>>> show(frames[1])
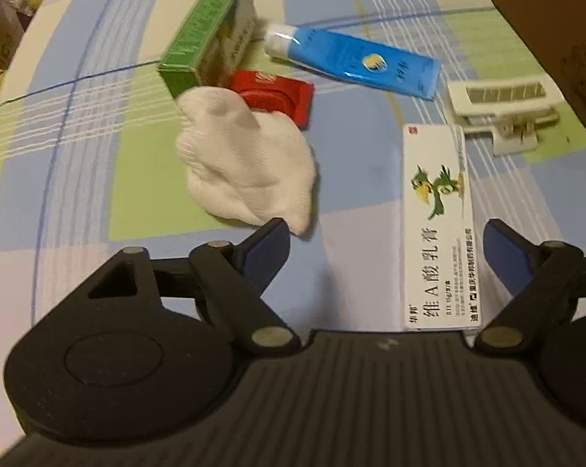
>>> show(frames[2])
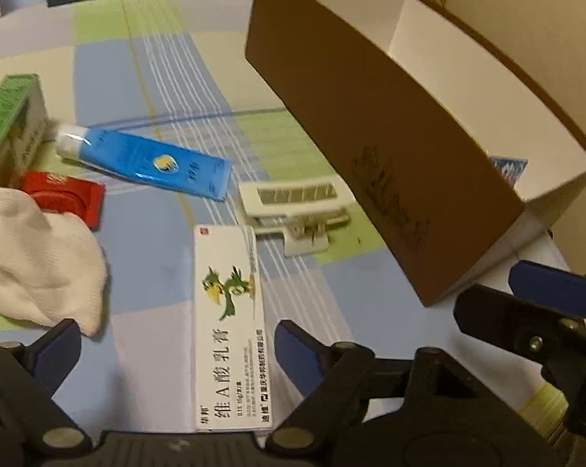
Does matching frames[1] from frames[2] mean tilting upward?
no
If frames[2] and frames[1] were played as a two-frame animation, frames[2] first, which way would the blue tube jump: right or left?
right
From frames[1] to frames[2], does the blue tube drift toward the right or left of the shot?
left
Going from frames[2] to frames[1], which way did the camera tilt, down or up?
down
